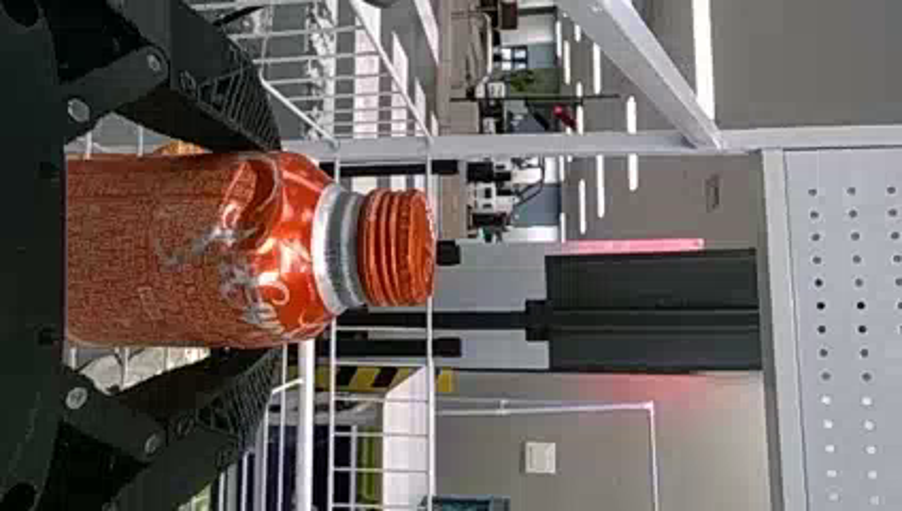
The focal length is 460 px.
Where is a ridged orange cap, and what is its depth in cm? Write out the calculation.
Pixel: (396, 241)
Edges: (396, 192), (396, 305)
Span in pixels = 305 - 192 = 113 px
Actual span ≈ 3.4 cm
Depth = focal length * actual span / span in pixels = 460 * 3.4 / 113 = 13.8 cm
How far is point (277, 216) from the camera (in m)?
0.127
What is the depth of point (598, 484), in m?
1.824
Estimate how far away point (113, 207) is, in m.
0.129
